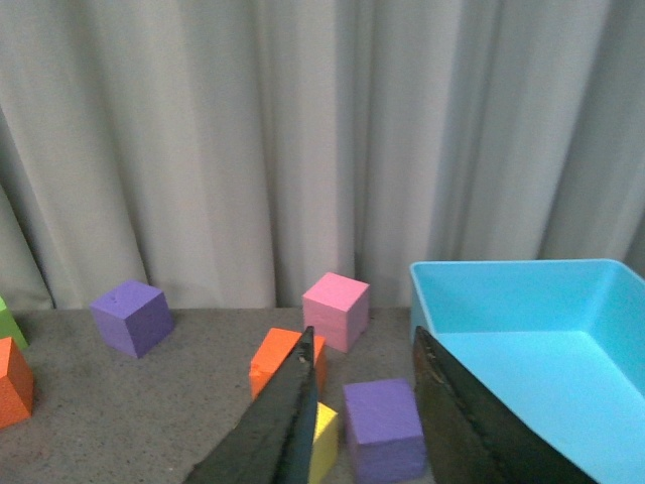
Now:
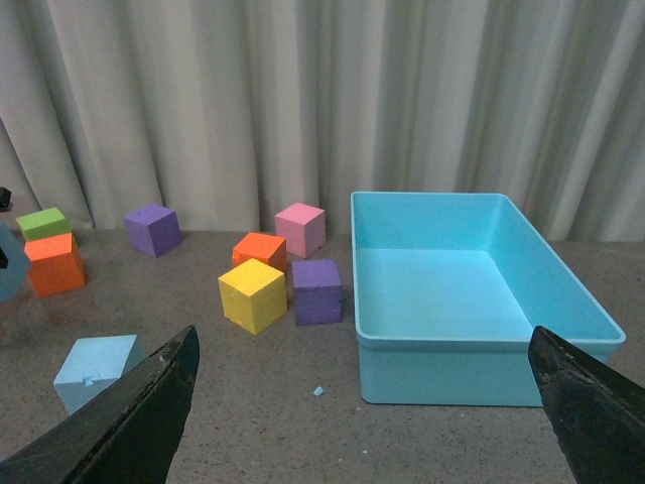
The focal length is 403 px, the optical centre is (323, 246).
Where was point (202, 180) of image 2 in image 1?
[199, 246]
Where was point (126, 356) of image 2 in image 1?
out of view
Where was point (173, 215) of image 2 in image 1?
[161, 297]
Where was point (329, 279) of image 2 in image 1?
[406, 422]
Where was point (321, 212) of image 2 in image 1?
[365, 288]
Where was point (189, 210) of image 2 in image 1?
[182, 281]
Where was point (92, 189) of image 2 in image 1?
[49, 259]
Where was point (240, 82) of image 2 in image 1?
[251, 115]
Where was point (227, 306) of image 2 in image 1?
hidden
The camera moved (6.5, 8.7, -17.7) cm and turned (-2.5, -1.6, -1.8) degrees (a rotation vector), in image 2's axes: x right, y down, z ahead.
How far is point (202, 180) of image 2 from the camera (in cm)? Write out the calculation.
Same point in image 1: (199, 246)
Lens distortion: small
Corrected for the turn = (199, 246) rotated by (2.5, 1.6, 1.8) degrees = (211, 225)
Disparity in y = 225 - 180 = 45 px
Pixels from centre = 225 - 246 = -21 px
Depth = (focal length * move down - pixels from centre * move ahead) / disparity = (403 * 8.7 - (-21) * (-17.7)) / 45 = (3506.1 - 371.7) / 45 = 3134.4 / 45 = 69.7 cm
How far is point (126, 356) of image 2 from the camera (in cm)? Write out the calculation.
Same point in image 1: out of view, so can't triangulate
Depth by eye ~ 38.8 cm
